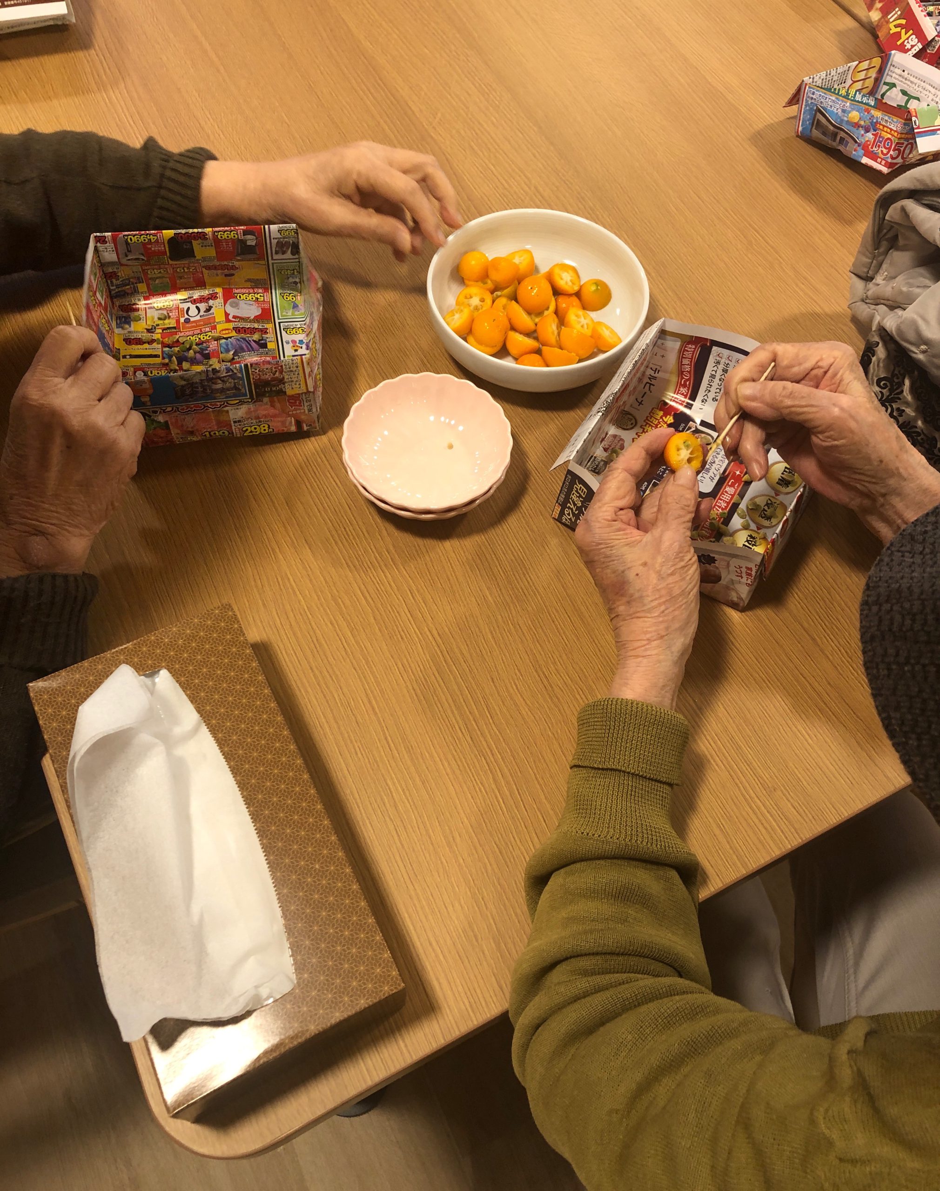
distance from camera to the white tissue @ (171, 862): 525 mm
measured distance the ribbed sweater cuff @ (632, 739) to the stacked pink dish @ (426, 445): 254 mm
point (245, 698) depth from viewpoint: 570 mm
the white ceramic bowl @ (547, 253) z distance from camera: 778 mm
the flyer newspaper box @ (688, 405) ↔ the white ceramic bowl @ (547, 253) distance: 161 mm
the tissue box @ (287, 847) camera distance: 541 mm
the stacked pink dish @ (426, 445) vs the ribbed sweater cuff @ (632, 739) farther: the stacked pink dish
